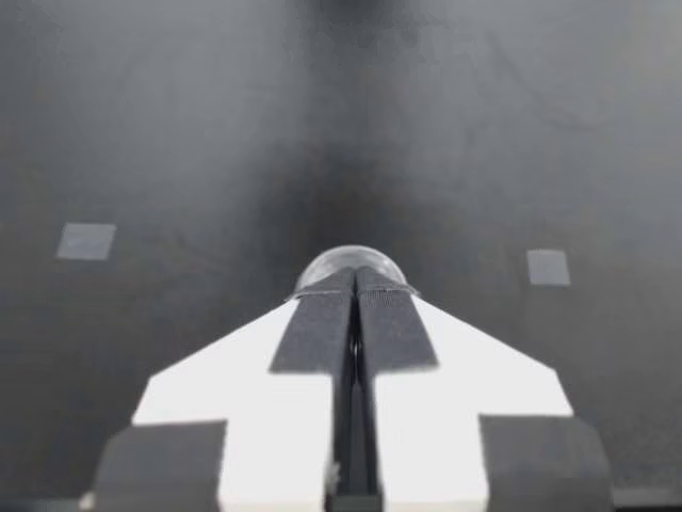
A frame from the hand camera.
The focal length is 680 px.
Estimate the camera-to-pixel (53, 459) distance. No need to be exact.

approximately 26 centimetres

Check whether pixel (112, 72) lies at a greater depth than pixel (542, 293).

yes

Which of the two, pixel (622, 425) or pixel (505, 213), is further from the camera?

pixel (505, 213)

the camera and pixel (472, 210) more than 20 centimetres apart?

yes

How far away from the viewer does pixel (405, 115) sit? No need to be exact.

approximately 36 centimetres

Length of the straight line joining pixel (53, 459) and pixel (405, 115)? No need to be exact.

approximately 23 centimetres

